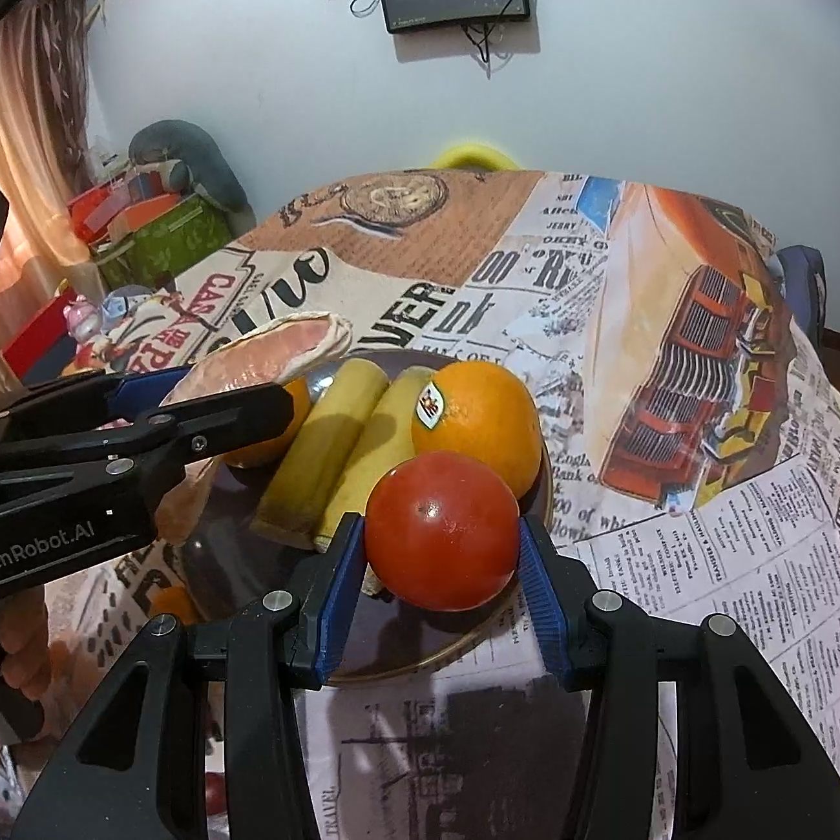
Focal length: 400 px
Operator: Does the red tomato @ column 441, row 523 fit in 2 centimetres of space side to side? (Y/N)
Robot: N
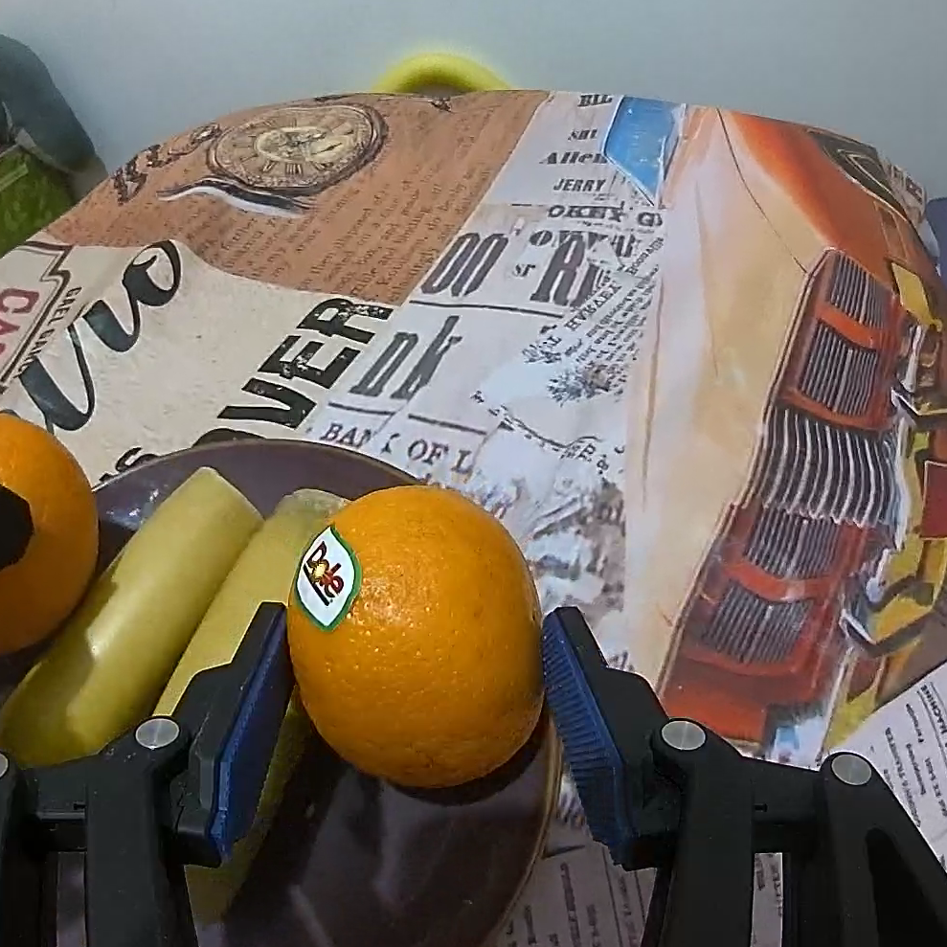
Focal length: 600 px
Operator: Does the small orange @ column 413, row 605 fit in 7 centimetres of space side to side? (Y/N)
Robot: Y
